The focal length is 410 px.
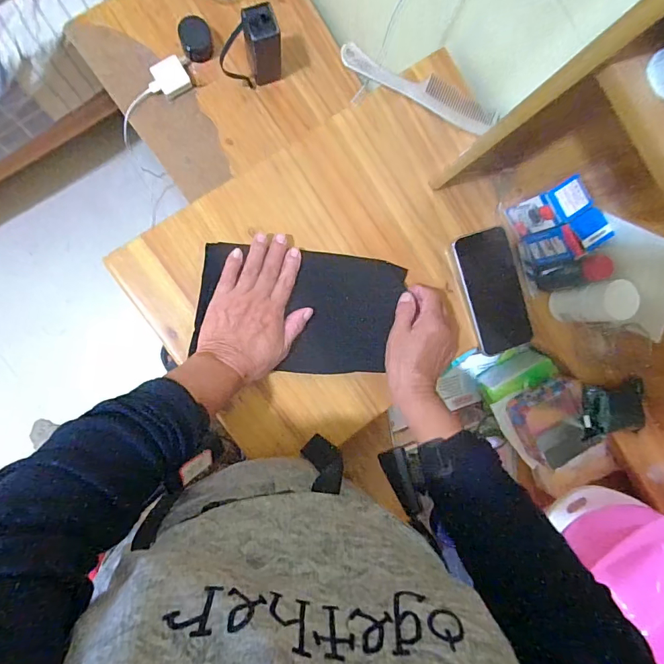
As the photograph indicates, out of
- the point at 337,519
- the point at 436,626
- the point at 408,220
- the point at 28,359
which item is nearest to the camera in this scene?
the point at 436,626

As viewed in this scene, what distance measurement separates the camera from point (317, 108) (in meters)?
0.78

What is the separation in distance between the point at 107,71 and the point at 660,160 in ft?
2.76

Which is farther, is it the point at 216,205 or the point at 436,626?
the point at 216,205

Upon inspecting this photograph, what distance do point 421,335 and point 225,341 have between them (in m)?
0.21

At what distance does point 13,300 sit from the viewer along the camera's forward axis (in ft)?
4.10

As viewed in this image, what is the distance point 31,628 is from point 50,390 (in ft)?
4.39

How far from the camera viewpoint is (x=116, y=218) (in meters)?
1.27

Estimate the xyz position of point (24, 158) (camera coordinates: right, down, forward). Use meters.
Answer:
(-0.732, -0.412, 0.986)

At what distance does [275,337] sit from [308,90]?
1.806ft

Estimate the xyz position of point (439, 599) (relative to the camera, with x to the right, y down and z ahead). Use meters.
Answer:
(0.065, 0.161, 0.250)

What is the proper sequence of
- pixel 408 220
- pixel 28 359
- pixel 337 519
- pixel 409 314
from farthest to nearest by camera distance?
pixel 28 359
pixel 408 220
pixel 409 314
pixel 337 519

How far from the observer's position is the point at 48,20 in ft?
2.33

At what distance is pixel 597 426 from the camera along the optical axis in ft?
1.75

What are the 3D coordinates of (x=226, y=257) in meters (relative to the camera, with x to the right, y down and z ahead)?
(-0.121, -0.085, 0.474)

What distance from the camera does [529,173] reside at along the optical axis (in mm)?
535

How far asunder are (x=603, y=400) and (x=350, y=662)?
1.553 ft

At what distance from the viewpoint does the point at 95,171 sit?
1.17 m

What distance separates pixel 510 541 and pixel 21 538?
1.213 feet

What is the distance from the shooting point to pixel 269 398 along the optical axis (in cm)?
51.4

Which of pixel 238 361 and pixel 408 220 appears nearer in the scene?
pixel 238 361

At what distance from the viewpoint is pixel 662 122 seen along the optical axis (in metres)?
0.29

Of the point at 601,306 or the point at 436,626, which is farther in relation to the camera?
the point at 601,306
